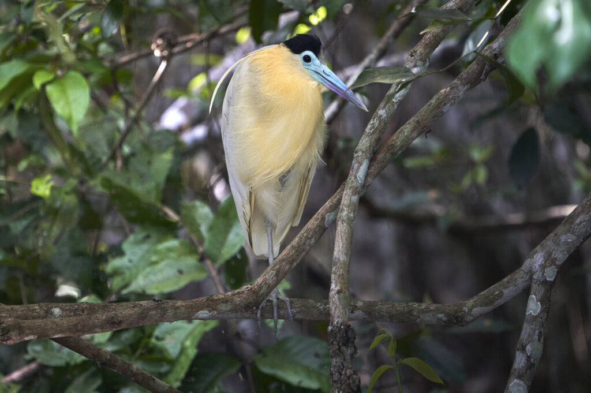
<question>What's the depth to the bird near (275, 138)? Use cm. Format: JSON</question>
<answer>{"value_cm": 93.3}</answer>
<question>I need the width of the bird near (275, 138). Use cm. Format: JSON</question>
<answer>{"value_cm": 12.5}</answer>
